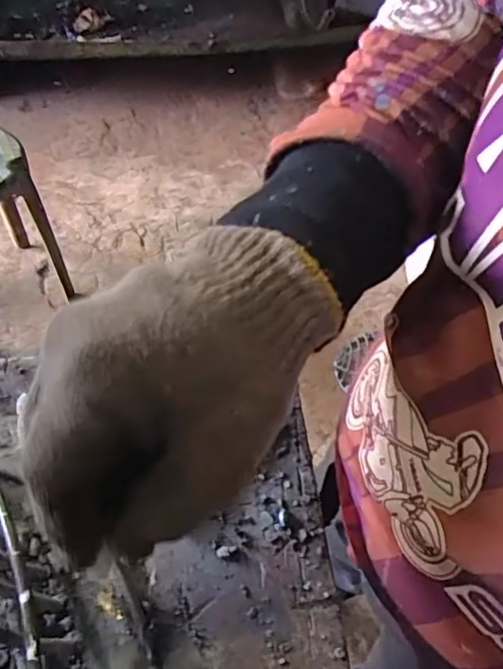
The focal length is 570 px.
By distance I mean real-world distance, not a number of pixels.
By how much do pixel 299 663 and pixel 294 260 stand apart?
7.01 inches

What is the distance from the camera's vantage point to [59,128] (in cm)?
209.9

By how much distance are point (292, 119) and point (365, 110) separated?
2222mm

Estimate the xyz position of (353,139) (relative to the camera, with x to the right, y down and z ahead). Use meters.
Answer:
(0.040, -0.078, 0.239)

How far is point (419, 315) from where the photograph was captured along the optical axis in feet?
0.889

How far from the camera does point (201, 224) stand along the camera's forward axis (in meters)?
1.768

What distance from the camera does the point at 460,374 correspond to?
0.780 ft

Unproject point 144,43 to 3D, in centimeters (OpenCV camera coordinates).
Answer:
(-38.3, -103.0, 205.9)

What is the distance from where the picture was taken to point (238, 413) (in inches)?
7.68

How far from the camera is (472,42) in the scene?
26.3cm

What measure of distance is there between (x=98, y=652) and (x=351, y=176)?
236 mm

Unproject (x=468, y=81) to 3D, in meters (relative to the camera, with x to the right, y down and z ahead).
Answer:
(0.092, -0.109, 0.262)

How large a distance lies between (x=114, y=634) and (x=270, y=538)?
0.087m

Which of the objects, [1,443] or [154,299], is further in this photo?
[1,443]

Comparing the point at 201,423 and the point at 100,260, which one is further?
the point at 100,260

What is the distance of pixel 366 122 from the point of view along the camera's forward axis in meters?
0.250

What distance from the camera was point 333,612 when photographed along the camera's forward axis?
266 millimetres

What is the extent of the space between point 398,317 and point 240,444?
12.7 centimetres

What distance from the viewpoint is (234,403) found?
193 millimetres

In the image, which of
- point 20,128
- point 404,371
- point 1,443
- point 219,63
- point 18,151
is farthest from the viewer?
point 219,63

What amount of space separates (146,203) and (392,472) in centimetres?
173.5

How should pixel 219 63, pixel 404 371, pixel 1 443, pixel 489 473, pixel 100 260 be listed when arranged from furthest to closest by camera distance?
pixel 219 63 > pixel 100 260 > pixel 1 443 > pixel 404 371 > pixel 489 473
